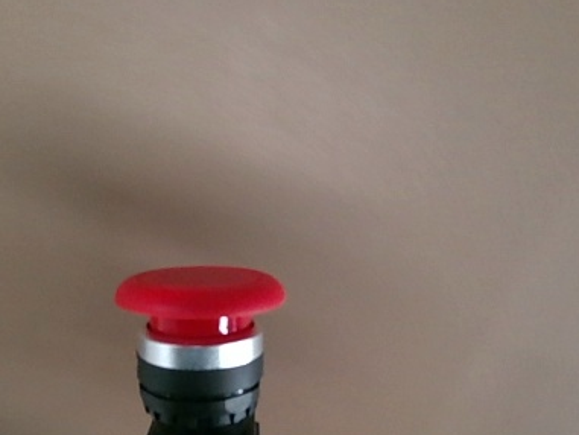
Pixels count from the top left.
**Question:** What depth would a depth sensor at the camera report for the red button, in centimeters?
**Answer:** Approx. 12.5 cm.

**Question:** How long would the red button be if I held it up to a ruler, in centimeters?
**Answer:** Approx. 3.6 cm.

